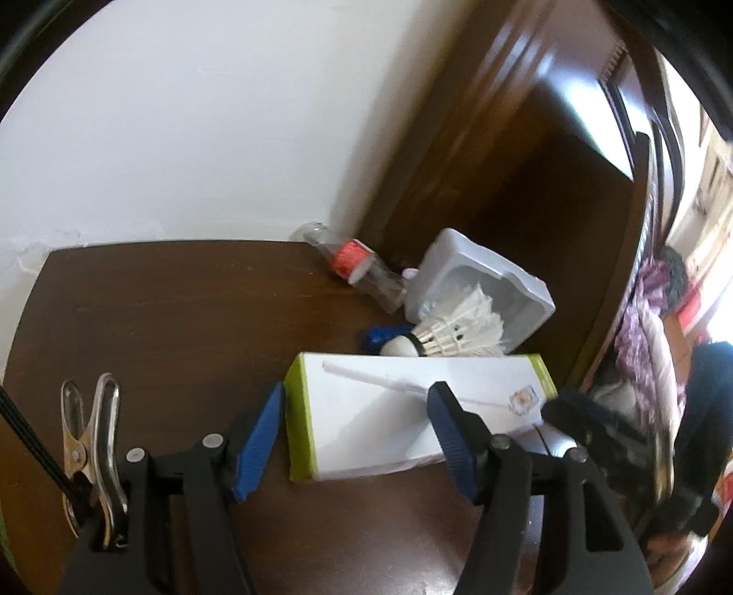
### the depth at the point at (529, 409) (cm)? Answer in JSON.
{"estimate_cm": 15.0}

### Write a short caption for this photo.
A gripper reaches toward a white and green box on a dark wooden surface with a few small items behind it.

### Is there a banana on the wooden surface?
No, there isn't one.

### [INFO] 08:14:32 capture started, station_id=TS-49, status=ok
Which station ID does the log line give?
The log line gives the station ID as TS-49.

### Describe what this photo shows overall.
A gripper with black and blue fingers is held over a dark wooden surface, close to a white box with green ends. Behind the box are a shuttlecock, a translucent plastic container and a clear bottle with a red label. A white wall and a dark, glossy wooden panel are in the background.

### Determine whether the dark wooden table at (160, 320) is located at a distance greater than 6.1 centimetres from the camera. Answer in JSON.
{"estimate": true}

